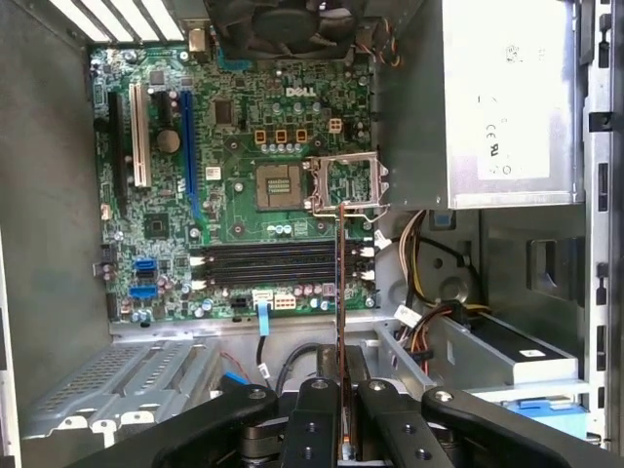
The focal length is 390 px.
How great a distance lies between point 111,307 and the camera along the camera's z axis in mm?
339

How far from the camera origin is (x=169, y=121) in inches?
13.15

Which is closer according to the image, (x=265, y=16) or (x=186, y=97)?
(x=265, y=16)

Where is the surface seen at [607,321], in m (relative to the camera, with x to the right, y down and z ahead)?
(0.169, 0.047, 0.218)

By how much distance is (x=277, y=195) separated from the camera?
0.347 meters

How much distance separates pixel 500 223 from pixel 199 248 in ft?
0.868

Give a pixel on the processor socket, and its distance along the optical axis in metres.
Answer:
[278,184], 0.347 metres

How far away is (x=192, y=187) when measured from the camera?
0.339 m

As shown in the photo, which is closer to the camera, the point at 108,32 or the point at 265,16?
the point at 265,16

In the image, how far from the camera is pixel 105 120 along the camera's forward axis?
33.0 cm

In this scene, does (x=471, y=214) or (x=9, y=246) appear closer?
(x=9, y=246)

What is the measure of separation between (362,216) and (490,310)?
5.75 inches

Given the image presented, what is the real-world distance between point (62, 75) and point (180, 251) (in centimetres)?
16.5

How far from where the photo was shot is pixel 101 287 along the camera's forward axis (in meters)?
0.338

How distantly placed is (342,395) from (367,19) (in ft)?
0.868

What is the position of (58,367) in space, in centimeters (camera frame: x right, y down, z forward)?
(-18.1, 9.1, 27.1)

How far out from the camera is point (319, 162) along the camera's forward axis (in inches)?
13.55

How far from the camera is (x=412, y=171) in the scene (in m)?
0.272
